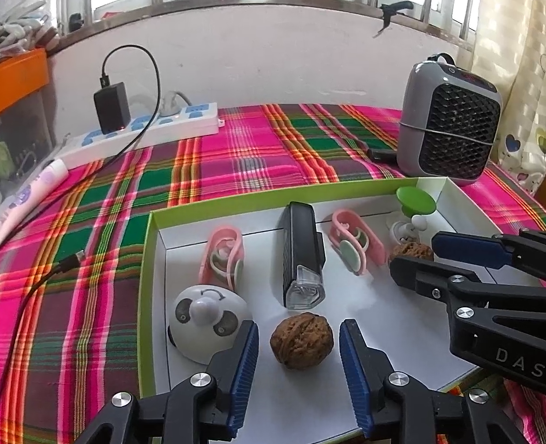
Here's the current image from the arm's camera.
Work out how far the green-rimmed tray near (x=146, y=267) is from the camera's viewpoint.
Approximately 13.3 cm.
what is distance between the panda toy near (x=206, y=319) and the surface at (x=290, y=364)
Approximately 4.4 cm.
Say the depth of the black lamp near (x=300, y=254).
Approximately 14.4 cm.
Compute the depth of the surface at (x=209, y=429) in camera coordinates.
Approximately 5.9 cm.
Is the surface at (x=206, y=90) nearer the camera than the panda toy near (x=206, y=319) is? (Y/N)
N.
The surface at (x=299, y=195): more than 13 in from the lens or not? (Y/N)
N.
